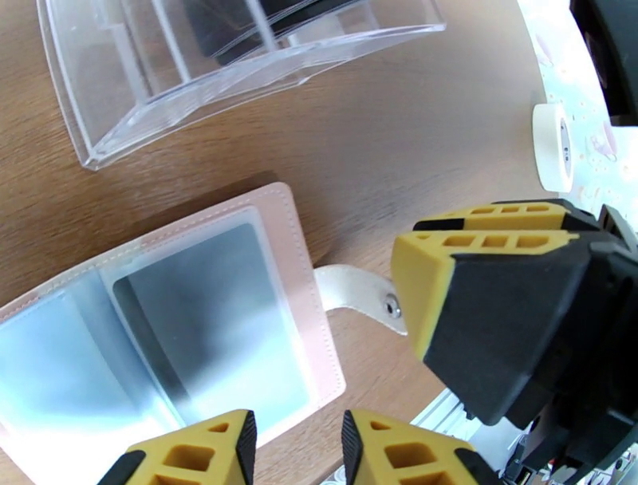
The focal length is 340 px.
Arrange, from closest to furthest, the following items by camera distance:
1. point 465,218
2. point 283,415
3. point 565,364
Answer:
point 565,364 → point 465,218 → point 283,415

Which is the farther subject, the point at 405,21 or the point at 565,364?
the point at 405,21

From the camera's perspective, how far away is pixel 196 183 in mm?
111

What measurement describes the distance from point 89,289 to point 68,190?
3.3 cm

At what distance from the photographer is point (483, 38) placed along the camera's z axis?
21.9 centimetres

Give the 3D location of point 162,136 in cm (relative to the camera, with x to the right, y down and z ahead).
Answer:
(-4.8, -3.9, 10.2)

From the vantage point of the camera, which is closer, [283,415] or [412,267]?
[412,267]

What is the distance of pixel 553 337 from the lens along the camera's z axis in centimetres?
6.2

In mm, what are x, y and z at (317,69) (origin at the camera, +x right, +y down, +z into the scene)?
(6, -80, 132)

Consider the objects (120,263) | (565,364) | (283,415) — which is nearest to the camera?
(565,364)

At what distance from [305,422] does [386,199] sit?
119 millimetres

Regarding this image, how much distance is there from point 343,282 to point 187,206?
2.64 inches

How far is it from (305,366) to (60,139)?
0.425ft

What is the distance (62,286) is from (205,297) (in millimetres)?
49

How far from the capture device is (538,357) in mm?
65

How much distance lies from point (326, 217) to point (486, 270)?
0.08 m

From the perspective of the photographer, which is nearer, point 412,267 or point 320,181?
point 412,267

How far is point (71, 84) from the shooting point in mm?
79

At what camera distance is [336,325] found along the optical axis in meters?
0.15

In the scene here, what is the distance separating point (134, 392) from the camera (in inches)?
3.83

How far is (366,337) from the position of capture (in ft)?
0.55

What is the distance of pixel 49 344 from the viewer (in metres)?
0.08

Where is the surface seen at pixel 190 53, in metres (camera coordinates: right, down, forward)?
(-0.041, -0.072, 0.101)
